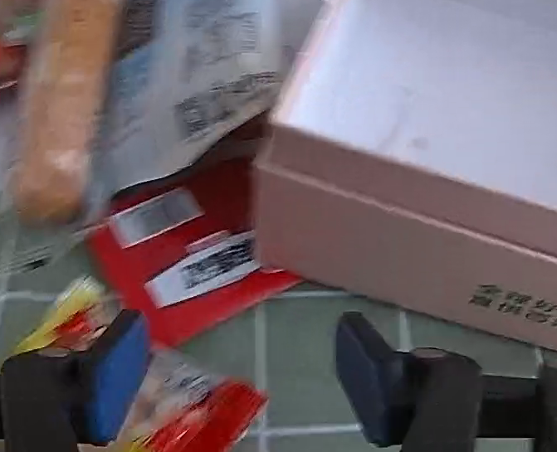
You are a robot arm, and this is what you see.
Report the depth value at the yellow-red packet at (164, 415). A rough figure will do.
17 centimeters.
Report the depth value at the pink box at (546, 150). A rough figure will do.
25 centimeters.
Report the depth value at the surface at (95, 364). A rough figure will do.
10 centimeters.
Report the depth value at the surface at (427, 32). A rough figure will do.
30 centimeters.
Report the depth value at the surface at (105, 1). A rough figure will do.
27 centimeters.
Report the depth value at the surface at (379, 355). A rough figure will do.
10 centimeters.
